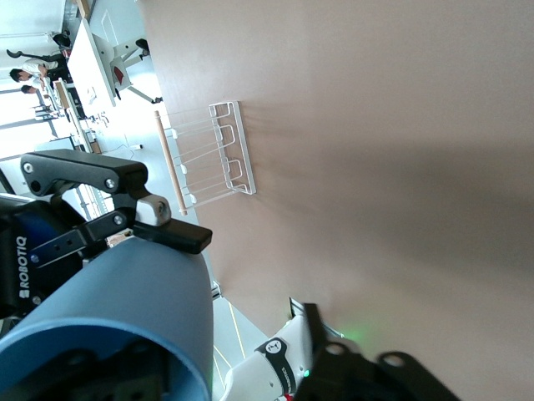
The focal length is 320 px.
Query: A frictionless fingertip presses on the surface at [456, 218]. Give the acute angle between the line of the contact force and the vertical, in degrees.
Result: 0°.
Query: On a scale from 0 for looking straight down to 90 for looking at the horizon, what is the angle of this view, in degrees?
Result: 61°.
